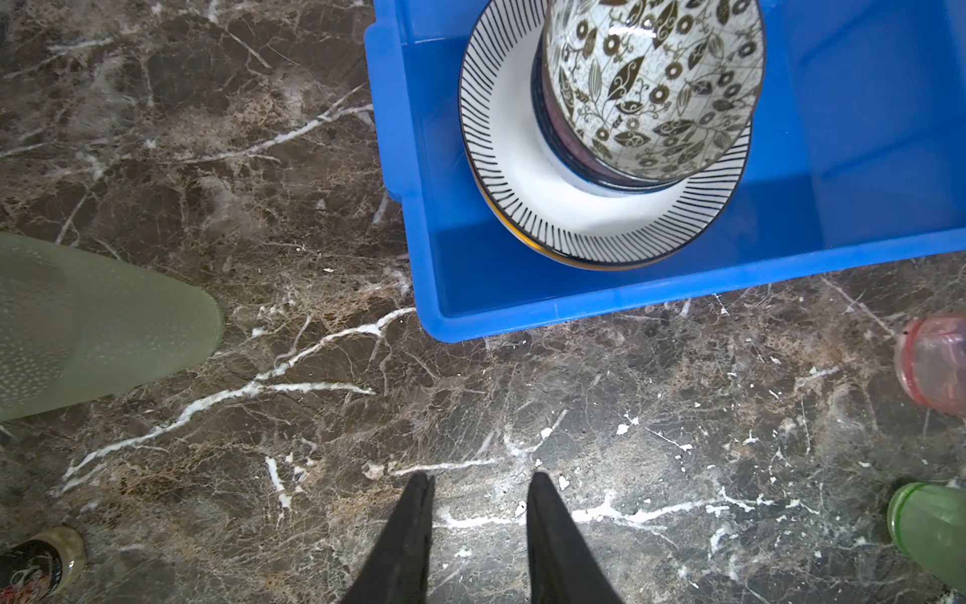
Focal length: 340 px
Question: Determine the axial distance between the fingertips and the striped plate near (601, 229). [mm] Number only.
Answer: 180

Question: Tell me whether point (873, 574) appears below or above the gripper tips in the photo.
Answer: below

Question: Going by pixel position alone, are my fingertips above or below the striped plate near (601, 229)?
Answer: below

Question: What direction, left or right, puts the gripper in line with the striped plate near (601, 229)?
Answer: right

